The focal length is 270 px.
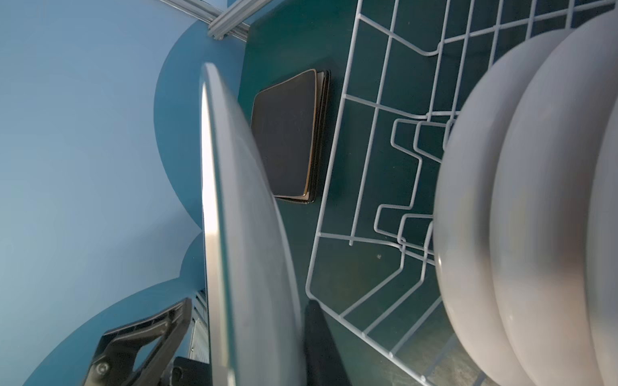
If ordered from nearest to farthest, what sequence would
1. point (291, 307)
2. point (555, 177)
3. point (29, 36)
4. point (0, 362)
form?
point (291, 307)
point (555, 177)
point (29, 36)
point (0, 362)

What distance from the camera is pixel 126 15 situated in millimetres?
572

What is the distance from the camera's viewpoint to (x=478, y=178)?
13.4 cm

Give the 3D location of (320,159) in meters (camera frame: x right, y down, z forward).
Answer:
(0.018, -0.055, 0.455)

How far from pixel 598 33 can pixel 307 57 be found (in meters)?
0.443

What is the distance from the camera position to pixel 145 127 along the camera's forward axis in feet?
2.105

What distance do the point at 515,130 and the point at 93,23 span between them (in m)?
0.785

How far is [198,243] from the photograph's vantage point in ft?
2.581

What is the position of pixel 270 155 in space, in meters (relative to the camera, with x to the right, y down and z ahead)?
(-0.076, -0.071, 0.515)

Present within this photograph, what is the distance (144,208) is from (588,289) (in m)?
0.773

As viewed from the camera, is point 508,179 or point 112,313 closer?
point 508,179

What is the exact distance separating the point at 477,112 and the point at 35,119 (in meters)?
0.760

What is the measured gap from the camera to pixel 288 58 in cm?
55.4

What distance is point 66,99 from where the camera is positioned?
0.528 meters

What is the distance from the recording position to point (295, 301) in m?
0.083

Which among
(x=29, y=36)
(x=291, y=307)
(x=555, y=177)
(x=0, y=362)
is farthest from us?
(x=0, y=362)

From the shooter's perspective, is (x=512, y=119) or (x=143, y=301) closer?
(x=512, y=119)

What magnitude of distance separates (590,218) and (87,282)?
829 millimetres

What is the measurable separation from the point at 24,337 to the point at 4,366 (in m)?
0.056

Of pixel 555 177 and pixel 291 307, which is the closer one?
pixel 291 307

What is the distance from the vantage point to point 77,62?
52.9cm

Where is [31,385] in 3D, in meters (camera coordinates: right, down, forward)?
(-0.610, 0.394, 0.583)

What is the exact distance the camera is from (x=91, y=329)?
2.102 feet
